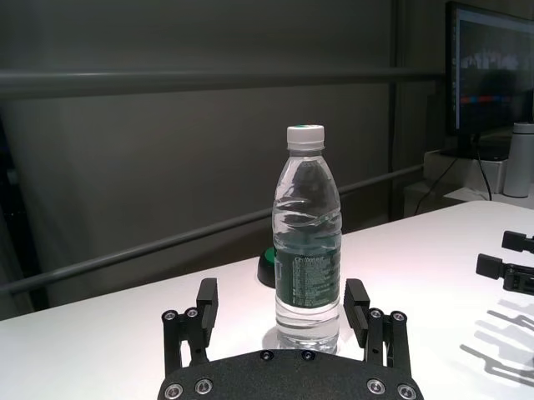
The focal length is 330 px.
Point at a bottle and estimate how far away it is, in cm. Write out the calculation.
Pixel: (306, 208)
Endpoints: (274, 239), (340, 239)
Size in pixels = 340 - 274 = 66 px
True size: about 6.2 cm
Distance = focal length * true size / size in pixels = 330 * 6.2 / 66 = 31.0 cm
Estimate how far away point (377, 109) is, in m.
1.300
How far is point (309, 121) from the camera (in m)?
1.117
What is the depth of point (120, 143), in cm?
79.2
